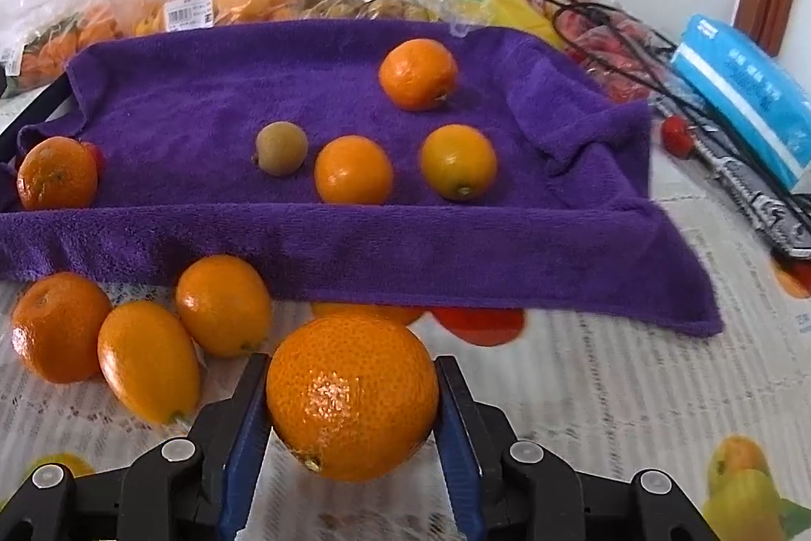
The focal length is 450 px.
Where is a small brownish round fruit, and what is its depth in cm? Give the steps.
Location: (281, 148)
Endpoints: (282, 122), (282, 176)
Size in the image = 176 - 122 = 54 px
Real size ~ 2.6 cm
Depth = focal length * real size / size in the image = 450 * 2.6 / 54 = 21.7 cm
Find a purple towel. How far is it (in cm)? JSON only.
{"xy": [200, 108], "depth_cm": 25.8}
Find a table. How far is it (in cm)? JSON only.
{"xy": [670, 413], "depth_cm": 12.6}
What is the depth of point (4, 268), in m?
0.153
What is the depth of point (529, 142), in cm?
22.0
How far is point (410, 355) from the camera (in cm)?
10.1
